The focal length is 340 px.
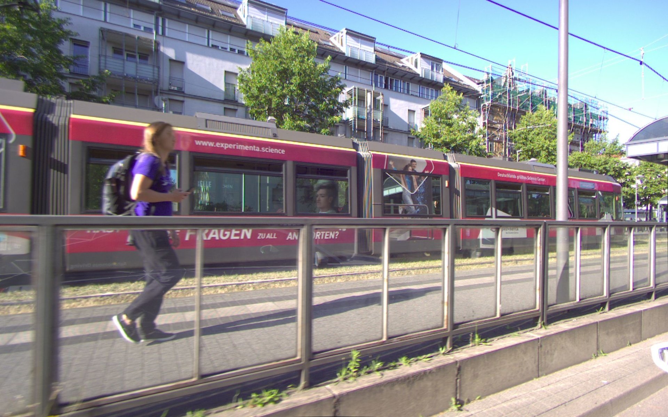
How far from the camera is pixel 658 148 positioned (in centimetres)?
753

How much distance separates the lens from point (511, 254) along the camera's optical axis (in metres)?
11.2

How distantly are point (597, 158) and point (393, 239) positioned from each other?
46875 millimetres

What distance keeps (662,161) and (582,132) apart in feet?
177

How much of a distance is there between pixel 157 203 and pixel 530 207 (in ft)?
44.7

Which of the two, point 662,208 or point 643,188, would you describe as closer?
point 662,208

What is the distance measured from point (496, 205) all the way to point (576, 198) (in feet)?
17.7

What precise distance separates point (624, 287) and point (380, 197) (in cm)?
597

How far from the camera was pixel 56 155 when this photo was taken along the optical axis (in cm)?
600

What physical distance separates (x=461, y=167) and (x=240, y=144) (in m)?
7.21

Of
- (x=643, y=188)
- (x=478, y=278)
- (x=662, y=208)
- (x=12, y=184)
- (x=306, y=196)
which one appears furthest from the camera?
(x=643, y=188)

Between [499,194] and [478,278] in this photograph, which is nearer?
[478,278]

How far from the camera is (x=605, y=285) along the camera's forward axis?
393cm

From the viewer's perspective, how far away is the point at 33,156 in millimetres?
5819

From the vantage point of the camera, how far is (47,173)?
5.89 meters

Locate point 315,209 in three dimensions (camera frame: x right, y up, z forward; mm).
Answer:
(-542, 52, 8942)

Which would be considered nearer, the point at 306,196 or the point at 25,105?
the point at 25,105

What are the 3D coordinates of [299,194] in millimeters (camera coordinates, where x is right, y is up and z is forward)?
(-896, 371, 8214)

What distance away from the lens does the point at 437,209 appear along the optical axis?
34.5 ft

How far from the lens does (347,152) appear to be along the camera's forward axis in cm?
896

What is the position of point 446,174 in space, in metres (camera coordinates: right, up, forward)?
(3.40, 1.09, 10.64)

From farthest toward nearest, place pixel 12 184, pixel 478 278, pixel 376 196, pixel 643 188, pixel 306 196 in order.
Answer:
pixel 643 188
pixel 376 196
pixel 306 196
pixel 12 184
pixel 478 278

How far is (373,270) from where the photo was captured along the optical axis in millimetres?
7715
